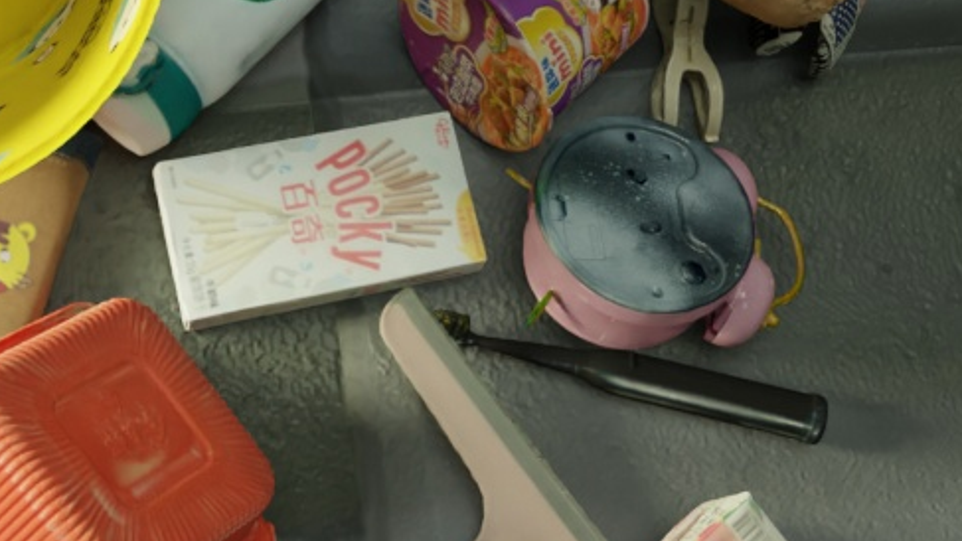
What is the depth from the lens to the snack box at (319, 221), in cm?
92.9
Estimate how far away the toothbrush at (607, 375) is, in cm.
93.0
